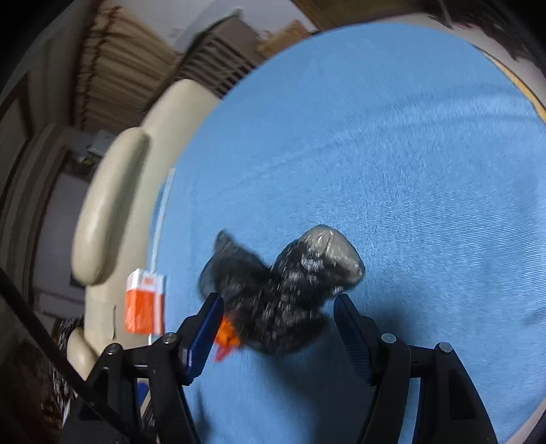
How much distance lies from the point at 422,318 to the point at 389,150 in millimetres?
146

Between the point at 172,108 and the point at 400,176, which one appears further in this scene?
the point at 172,108

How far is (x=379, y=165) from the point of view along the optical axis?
6.53 inches

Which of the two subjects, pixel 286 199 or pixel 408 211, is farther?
pixel 286 199

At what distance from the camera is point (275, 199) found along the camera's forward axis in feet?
0.795

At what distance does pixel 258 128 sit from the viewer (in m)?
0.320

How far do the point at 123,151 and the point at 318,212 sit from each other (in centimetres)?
63.9

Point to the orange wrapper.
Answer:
(227, 336)

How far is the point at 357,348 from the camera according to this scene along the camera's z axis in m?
0.077

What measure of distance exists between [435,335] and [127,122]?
171.55 inches

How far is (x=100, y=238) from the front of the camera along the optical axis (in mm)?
432

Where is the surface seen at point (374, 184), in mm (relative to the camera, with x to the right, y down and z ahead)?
(86, -49, 166)

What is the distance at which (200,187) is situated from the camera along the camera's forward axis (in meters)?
0.401

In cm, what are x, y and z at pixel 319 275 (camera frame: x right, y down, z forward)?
(3.1, 2.5, 14.5)

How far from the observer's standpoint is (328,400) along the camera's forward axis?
0.135 m

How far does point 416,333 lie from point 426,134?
169mm

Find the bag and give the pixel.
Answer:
(283, 290)

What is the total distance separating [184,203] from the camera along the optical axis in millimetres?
437

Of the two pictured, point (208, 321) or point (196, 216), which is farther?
point (196, 216)
